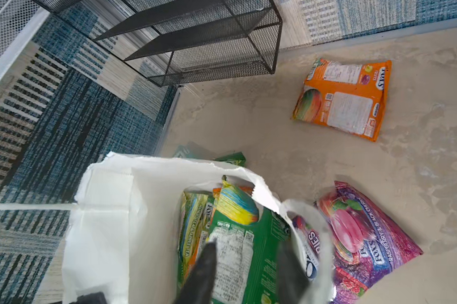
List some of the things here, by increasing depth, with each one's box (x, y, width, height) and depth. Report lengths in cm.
1. green snack bag: [177, 191, 37, 101], 33.1 cm
2. orange snack bag: [292, 58, 100, 84], 41.8 cm
3. green snack bag: [213, 152, 33, 15], 49.1 cm

